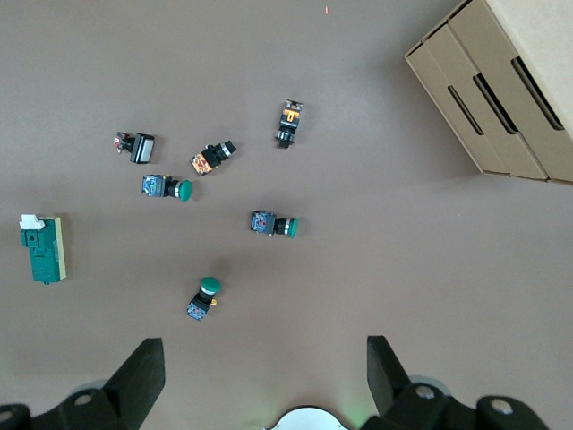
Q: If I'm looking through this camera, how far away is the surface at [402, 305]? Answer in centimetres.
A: about 65 centimetres
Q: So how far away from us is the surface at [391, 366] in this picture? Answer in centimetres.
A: about 12 centimetres
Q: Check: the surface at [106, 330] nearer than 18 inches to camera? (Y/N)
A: N
